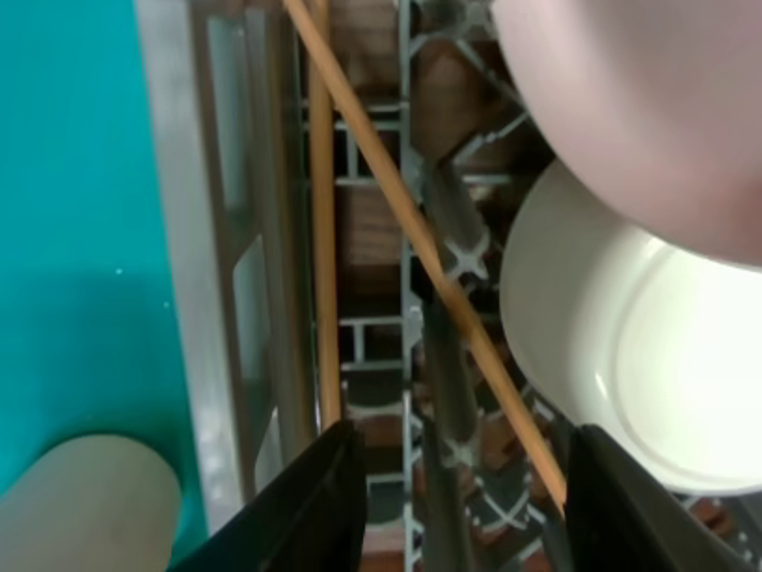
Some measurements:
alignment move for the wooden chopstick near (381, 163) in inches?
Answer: left: 1.0 in; up: 0.6 in
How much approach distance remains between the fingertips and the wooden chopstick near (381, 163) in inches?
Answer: 3.9 in
